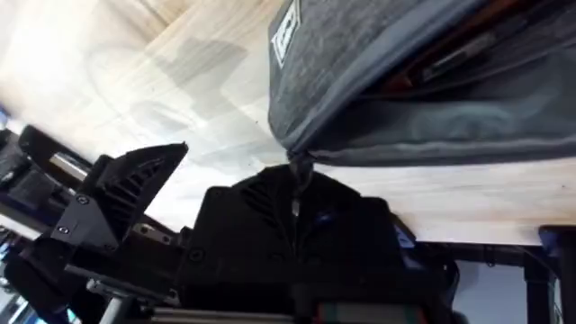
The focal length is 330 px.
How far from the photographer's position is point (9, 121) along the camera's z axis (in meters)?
0.520

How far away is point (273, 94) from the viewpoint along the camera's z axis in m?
0.199

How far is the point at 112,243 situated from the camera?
21.7cm

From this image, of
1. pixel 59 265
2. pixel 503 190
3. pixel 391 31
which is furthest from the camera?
pixel 503 190

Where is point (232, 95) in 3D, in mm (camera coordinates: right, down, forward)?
(-54, -56, 298)

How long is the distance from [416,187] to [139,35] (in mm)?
291

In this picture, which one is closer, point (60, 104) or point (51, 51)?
point (51, 51)

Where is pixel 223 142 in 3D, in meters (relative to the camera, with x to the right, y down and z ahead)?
(-0.078, -0.017, 0.376)

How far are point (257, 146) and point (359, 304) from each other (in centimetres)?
27.7

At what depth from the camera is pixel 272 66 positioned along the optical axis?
0.667ft

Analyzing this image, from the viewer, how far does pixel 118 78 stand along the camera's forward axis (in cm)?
32.9

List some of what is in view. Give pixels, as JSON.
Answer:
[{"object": "bag", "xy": [378, 99]}]

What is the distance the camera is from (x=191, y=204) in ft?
2.005

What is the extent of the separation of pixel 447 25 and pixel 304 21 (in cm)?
6.8

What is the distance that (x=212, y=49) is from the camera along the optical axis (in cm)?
25.6

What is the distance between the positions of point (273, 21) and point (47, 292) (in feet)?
0.888

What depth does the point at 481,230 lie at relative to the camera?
1.224 ft

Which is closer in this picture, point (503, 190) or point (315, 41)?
point (315, 41)
